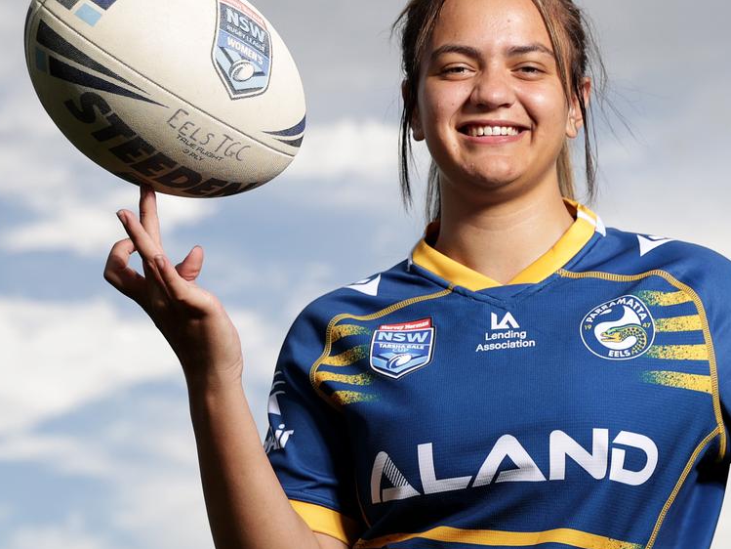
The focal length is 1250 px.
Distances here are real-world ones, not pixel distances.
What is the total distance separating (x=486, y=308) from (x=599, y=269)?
0.38 meters

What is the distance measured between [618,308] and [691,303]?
0.71ft

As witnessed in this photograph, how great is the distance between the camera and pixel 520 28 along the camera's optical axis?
3760mm

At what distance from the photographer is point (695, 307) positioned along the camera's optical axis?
11.8ft

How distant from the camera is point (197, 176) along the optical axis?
3839 mm

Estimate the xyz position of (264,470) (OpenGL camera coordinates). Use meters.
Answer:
(-0.28, -0.55, -3.55)

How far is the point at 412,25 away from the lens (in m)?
4.15

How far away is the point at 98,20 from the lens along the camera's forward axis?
12.3 ft

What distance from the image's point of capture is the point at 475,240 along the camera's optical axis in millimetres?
3892

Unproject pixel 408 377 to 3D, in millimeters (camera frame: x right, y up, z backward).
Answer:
(127, -303, -3672)

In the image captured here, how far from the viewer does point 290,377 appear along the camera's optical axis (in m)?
4.03

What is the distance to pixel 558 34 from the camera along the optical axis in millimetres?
3850

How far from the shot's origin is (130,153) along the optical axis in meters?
3.75

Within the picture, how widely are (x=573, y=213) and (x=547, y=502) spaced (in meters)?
1.11

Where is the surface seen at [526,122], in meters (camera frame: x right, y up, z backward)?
(0.48, 0.45, -3.67)

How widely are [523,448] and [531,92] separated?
106 centimetres

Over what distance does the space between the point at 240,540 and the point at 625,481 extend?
1.11 meters

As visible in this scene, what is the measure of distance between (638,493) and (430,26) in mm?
1573
